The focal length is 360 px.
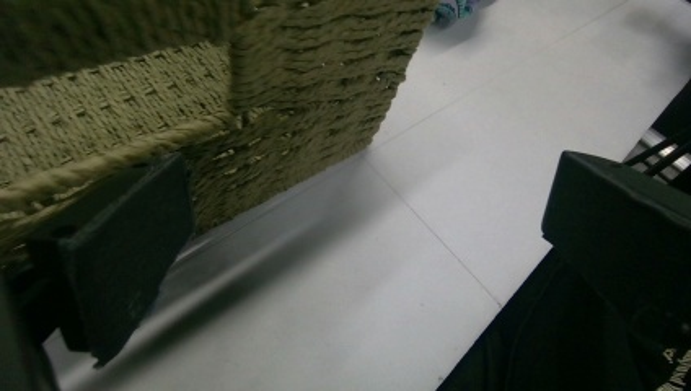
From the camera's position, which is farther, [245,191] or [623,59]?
[623,59]

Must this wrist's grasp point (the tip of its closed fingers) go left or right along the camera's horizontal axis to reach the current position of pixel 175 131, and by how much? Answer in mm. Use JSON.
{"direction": "left", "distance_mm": 50}

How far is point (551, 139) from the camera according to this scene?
25.3cm

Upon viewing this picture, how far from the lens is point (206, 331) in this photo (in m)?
0.14

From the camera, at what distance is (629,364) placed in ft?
0.57

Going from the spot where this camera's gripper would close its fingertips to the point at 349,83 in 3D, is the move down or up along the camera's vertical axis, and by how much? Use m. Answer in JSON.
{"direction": "up", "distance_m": 0.039}

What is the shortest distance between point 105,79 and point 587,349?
283mm

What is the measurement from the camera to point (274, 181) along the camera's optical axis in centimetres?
16.1

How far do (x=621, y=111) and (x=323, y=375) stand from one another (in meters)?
0.32

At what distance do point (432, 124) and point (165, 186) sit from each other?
0.618 ft

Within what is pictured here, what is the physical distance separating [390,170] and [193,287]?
0.12 metres

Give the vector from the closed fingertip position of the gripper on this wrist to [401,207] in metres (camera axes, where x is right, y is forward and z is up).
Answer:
(0.025, 0.083, -0.011)

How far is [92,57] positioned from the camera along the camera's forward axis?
0.07 meters

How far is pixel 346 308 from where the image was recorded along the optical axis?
15.5cm

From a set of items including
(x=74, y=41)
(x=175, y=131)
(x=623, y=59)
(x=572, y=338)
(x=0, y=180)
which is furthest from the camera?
(x=623, y=59)

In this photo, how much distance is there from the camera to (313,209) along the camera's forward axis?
177 millimetres

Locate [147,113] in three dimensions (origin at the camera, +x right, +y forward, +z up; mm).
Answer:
(-102, 180, 42)

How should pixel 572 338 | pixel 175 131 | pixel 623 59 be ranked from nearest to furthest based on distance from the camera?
pixel 175 131, pixel 572 338, pixel 623 59

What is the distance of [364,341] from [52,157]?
0.521 ft

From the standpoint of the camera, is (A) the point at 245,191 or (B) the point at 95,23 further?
(A) the point at 245,191

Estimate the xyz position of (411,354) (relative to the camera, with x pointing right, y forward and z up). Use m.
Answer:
(0.028, 0.152, -0.068)

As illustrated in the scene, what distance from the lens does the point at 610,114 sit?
11.39 inches

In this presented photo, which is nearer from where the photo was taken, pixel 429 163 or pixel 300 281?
pixel 300 281

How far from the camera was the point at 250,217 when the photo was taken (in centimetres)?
16.7

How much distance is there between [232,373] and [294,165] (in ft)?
0.29

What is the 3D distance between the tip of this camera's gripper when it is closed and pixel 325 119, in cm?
4.9

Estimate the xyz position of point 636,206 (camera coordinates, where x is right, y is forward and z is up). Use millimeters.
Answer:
(54, 66, -2)
